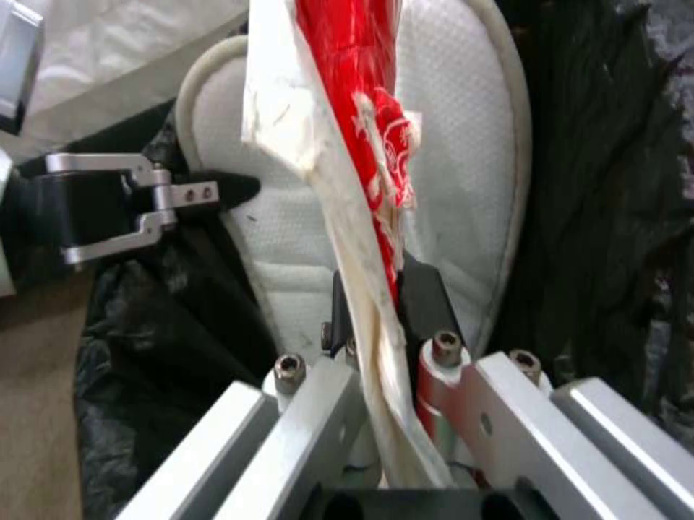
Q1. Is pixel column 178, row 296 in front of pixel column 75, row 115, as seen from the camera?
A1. yes

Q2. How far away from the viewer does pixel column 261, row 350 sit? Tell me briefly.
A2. Pixel column 261, row 350 sits about 244 mm away.

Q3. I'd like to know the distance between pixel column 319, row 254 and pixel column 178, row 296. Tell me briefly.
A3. Roughly 90 mm in a straight line.

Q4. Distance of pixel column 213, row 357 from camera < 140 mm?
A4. no

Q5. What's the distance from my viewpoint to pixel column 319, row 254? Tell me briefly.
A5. Its depth is about 242 mm.

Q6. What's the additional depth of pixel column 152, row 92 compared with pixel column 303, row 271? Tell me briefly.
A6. Roughly 154 mm farther from the camera.

